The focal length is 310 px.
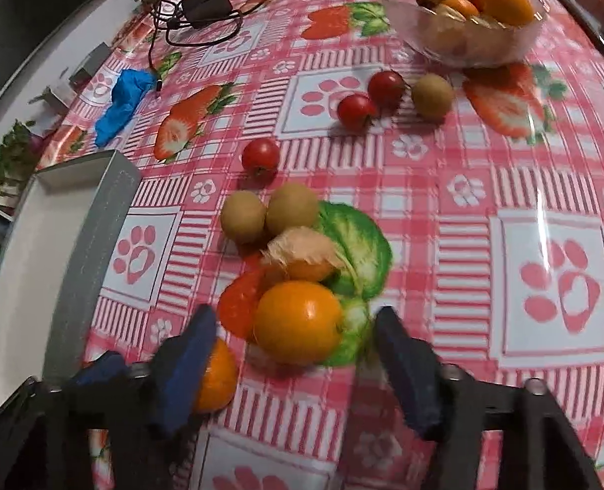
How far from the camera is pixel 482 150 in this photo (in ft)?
0.450

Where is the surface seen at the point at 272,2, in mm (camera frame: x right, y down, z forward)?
(-35, -305, 297)

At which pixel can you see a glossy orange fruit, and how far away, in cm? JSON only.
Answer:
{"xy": [298, 321], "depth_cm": 10.8}

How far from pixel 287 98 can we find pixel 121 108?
8.64 inches

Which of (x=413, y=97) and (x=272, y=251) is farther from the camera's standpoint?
(x=413, y=97)

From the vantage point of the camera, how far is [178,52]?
1.062 ft

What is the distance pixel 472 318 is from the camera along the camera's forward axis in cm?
11.1

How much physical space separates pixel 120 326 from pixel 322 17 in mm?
320

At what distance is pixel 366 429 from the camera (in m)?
0.109

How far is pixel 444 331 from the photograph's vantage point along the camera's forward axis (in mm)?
114

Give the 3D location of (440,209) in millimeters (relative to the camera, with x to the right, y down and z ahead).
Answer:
(66, -16, 134)

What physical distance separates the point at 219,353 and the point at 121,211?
0.145 meters

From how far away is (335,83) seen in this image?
7.56 inches

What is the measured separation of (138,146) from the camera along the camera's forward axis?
0.250 meters

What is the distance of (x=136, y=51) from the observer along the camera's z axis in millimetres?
381

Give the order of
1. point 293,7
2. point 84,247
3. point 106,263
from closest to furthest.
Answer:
point 84,247 < point 106,263 < point 293,7

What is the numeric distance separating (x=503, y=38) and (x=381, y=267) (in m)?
0.156

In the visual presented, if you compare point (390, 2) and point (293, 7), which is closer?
point (390, 2)
